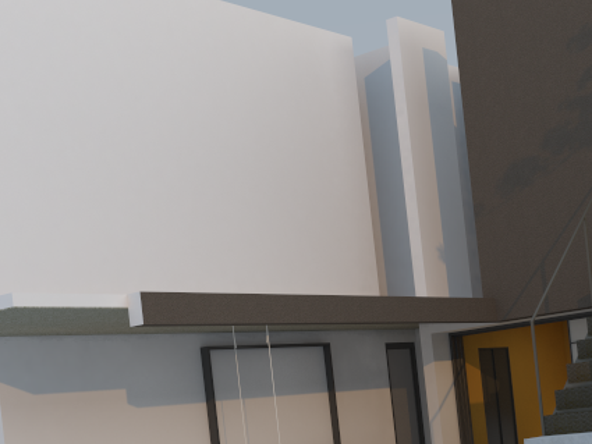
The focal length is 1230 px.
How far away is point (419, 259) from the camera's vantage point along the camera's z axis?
48.1 feet

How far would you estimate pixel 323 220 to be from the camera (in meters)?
14.7

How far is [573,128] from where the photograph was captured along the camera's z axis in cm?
1304

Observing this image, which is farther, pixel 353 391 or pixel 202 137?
pixel 353 391

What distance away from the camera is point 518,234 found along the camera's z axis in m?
13.4

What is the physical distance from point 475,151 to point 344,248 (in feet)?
6.77

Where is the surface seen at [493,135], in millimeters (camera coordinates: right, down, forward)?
(2168, -944, 13695)

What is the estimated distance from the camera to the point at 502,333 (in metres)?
15.6

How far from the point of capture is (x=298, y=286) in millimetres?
14129

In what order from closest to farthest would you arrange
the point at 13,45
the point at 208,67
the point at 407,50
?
1. the point at 13,45
2. the point at 208,67
3. the point at 407,50

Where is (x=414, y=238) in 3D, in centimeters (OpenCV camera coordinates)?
(140, 19, 1472)

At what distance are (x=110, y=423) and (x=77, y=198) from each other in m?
2.15

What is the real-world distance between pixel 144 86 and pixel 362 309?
3256 mm

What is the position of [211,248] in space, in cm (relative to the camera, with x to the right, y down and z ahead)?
(-89, 29, 1321)

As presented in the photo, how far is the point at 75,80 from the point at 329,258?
3798 millimetres

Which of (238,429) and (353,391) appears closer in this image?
(238,429)

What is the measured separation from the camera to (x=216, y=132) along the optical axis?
13.6 m

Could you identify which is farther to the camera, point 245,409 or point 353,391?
point 353,391

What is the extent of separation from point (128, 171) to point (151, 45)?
4.65 ft

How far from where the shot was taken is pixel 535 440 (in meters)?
10.5

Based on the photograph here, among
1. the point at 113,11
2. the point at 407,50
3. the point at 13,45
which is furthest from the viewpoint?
the point at 407,50

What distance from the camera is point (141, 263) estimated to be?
1245 centimetres

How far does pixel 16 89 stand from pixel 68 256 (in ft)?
5.09
